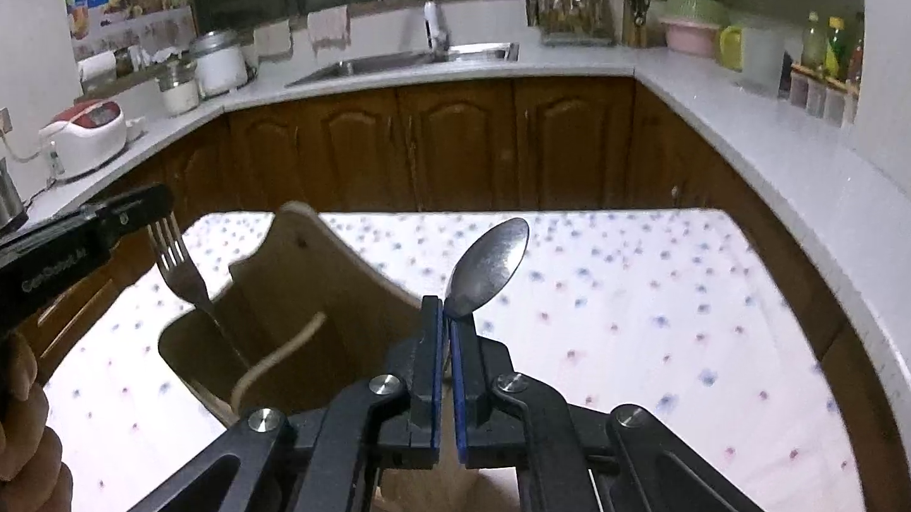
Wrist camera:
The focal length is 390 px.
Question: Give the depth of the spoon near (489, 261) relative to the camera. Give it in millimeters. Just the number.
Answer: 119

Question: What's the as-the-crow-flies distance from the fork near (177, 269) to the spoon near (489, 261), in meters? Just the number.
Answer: 0.156

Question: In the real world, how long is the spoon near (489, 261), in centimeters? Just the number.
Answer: 3.8

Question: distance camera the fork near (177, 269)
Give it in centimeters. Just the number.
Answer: 16.4

